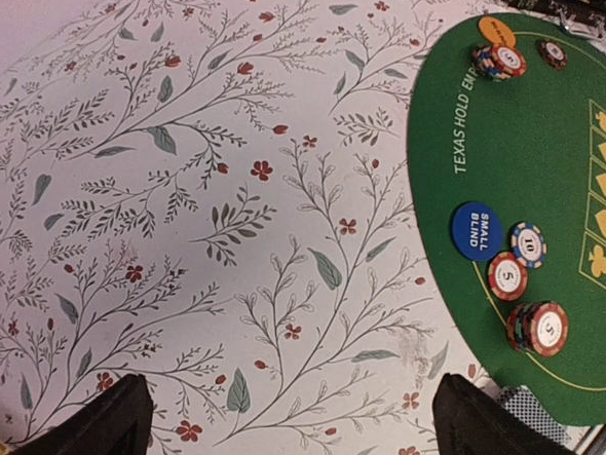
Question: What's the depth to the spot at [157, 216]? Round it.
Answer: Around 26 centimeters.

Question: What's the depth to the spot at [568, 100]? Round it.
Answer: Around 30 centimeters.

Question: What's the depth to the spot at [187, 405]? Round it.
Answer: Around 22 centimeters.

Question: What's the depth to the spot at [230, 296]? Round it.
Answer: Around 24 centimeters.

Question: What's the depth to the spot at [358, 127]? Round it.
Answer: Around 28 centimeters.

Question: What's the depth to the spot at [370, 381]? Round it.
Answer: Around 23 centimeters.

